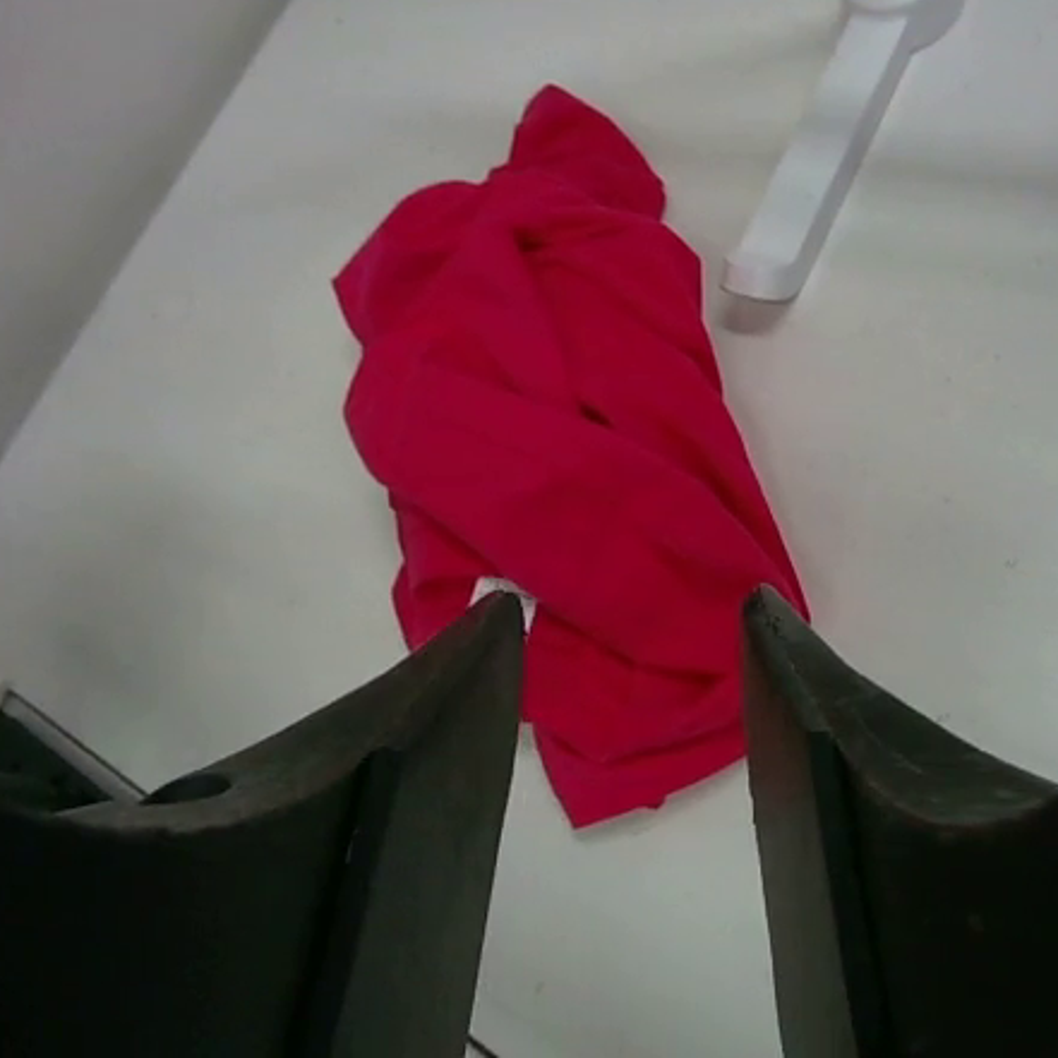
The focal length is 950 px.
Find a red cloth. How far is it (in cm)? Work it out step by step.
Pixel: (548, 435)
Endpoints: (396, 510), (726, 408)
Apparent span = sqrt((726 - 396)^2 + (510 - 408)^2) = 345 px
True span ≈ 13.8 cm
Depth = focal length * true span / apparent span = 950 * 13.8 / 345 = 38.0 cm
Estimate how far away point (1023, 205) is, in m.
0.402
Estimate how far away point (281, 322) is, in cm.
58.4
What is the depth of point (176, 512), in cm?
55.5
